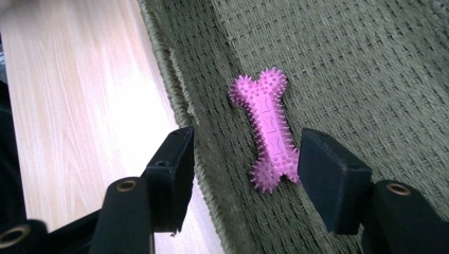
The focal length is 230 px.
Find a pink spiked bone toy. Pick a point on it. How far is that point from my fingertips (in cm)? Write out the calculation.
Where the fingertips would meet: pixel (242, 140), depth ≈ 11.2 cm
Pink spiked bone toy: pixel (256, 94), depth ≈ 22.3 cm
Forward = object depth − fingertip depth = 22.3 − 11.2 = 11.1 cm
Right of the fingertips ≈ 2.3 cm
Down from the fingertips ≈ -3.8 cm
Total distance = √(forward² + right² + down²) = √(11.1² + 2.3² + (-3.8)²) = 12.0 cm
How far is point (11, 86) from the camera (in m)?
0.326
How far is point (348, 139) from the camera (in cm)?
22.7
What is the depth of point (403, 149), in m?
0.216
